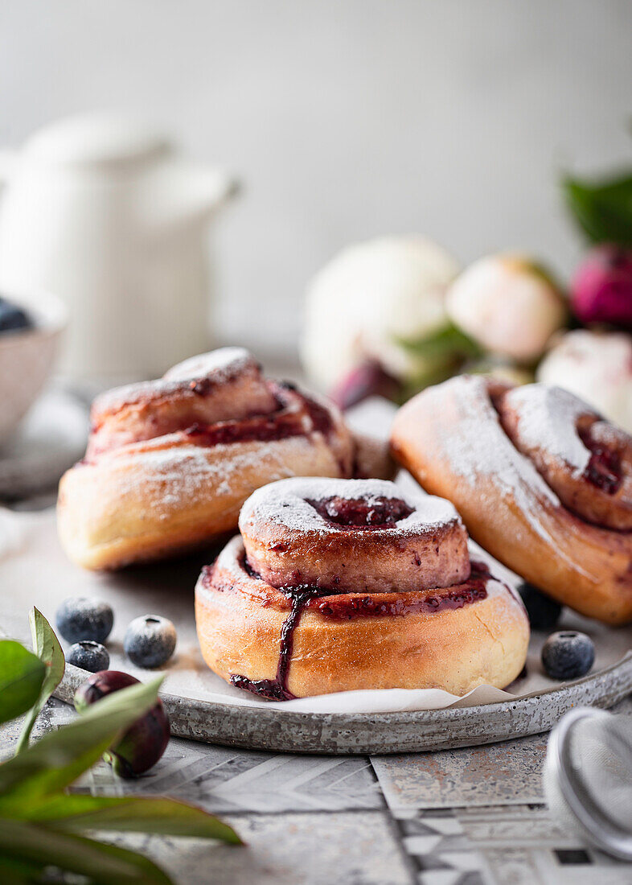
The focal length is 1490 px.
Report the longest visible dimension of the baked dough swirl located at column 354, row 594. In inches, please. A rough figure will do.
4
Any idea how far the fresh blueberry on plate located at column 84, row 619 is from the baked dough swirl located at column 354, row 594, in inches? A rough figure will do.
4
